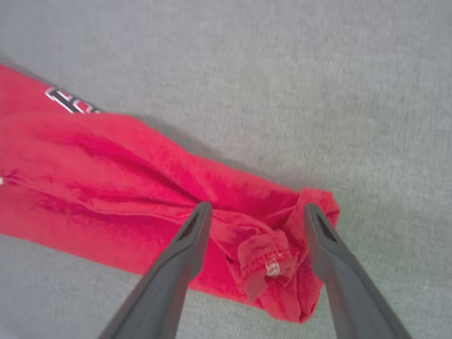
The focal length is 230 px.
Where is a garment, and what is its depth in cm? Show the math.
Location: (77, 182)
Edges: (100, 262), (152, 129)
Size in the image = sqrt((152 - 100)**2 + (262 - 129)**2) = 143 px
Actual size ~ 10.8 cm
Depth = focal length * actual size / size in the image = 230 * 10.8 / 143 = 17.4 cm
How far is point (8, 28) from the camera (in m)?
0.262
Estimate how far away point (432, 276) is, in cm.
14.1
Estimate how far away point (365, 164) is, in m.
0.157
